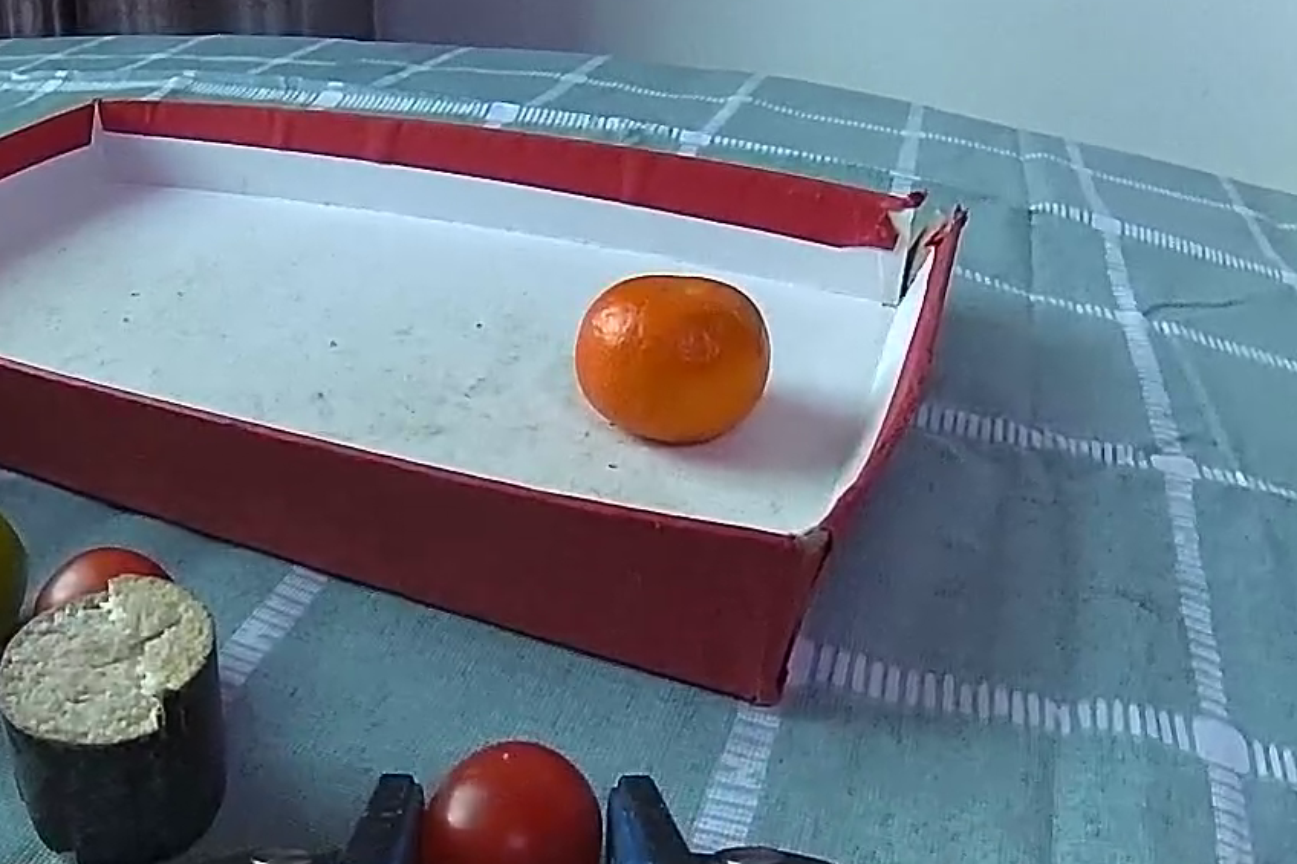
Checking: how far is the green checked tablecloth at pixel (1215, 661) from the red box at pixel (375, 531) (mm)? Roughly 171 mm in a straight line.
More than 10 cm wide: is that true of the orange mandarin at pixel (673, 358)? nope
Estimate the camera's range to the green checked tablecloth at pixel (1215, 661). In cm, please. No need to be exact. It's 20 cm away.
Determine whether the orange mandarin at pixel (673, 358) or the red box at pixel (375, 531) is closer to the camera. The red box is nearer the lens.
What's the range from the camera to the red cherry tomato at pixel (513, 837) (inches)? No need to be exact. The depth is 5 in.
